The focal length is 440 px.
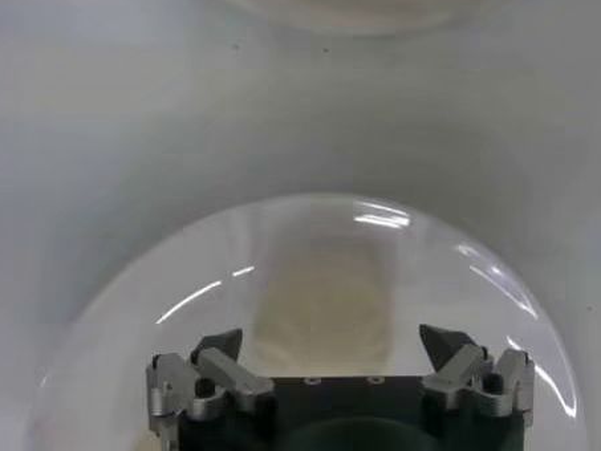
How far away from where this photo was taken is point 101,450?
0.799 feet

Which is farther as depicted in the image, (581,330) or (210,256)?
(581,330)

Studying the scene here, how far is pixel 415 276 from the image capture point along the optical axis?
0.809 feet

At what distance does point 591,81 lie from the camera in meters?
0.262

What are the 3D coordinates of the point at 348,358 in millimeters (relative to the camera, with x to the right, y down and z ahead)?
(28, 78, 253)

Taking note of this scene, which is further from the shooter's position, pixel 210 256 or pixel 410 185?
pixel 410 185

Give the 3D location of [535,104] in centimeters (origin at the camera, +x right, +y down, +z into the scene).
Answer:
(14.2, -7.3, 26.1)

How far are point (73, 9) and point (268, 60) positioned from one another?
0.111m

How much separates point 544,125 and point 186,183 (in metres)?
0.217

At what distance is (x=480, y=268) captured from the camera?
0.790ft

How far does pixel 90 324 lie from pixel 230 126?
0.431ft

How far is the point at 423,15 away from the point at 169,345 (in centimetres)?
24.0

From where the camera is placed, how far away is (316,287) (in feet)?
0.813

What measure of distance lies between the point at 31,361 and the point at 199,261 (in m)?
0.116

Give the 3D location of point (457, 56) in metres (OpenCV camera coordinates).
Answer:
(0.093, -0.100, 0.258)

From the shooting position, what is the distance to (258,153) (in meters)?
0.255

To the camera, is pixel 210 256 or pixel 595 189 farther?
pixel 595 189

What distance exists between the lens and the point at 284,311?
0.818ft

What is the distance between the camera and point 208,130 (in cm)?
25.3

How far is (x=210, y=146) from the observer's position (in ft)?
0.831

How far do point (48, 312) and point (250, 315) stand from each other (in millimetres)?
115
